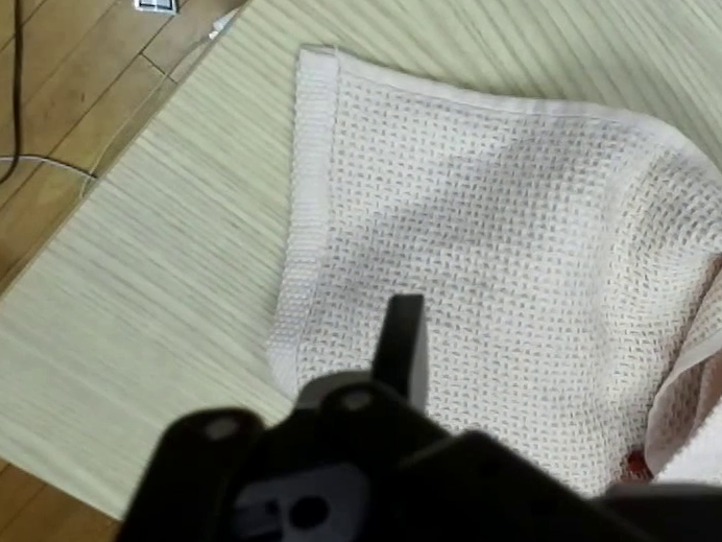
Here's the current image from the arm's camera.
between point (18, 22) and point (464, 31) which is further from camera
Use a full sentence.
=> Of the two, point (18, 22) and point (464, 31), the farther is point (18, 22).
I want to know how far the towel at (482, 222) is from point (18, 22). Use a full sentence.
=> distance from the towel at (482, 222) to point (18, 22) is roughly 86.9 cm
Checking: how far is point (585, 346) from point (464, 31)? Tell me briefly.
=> distance from point (585, 346) to point (464, 31) is roughly 14.4 cm
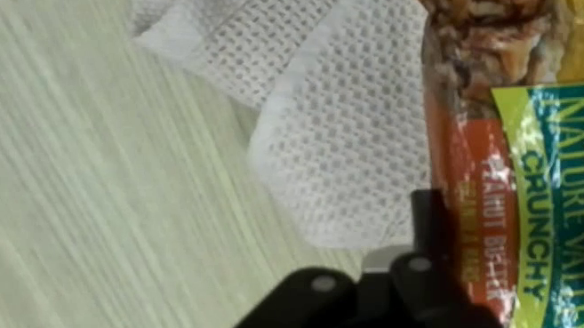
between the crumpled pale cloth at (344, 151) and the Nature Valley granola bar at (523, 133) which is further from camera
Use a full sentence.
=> Of the two, the crumpled pale cloth at (344, 151) and the Nature Valley granola bar at (523, 133), the farther is the crumpled pale cloth.
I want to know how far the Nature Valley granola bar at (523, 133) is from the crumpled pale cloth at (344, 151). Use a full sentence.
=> distance from the Nature Valley granola bar at (523, 133) to the crumpled pale cloth at (344, 151) is roughly 11.3 cm
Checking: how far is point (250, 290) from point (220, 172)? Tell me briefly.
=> distance from point (250, 290) to point (220, 172) is roughly 6.0 cm
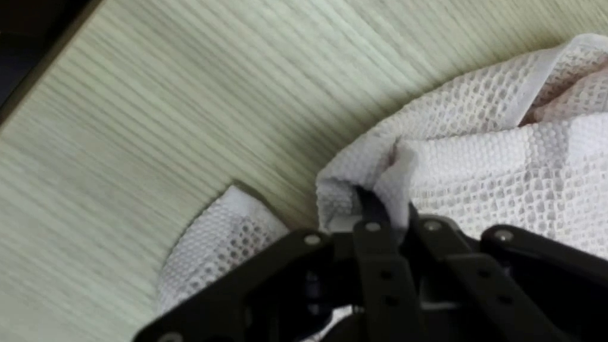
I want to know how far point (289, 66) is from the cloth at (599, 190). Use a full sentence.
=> distance from point (289, 66) to the cloth at (599, 190) is roughly 14.8 cm
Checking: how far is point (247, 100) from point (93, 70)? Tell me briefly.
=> distance from point (247, 100) to point (93, 70) is roughly 6.3 cm
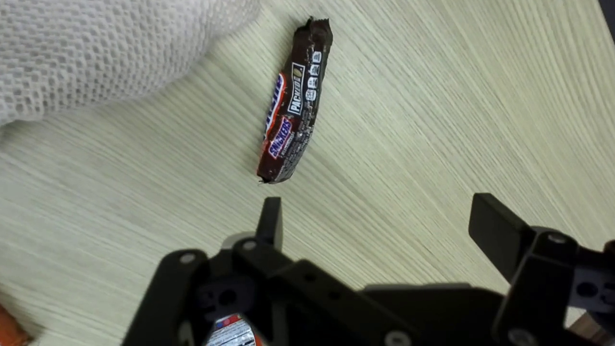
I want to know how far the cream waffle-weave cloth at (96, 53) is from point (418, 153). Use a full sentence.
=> distance from the cream waffle-weave cloth at (96, 53) to point (418, 153) is roughly 26.4 cm
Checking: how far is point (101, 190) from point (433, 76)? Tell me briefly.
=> distance from point (101, 190) to point (433, 76) is roughly 28.1 cm
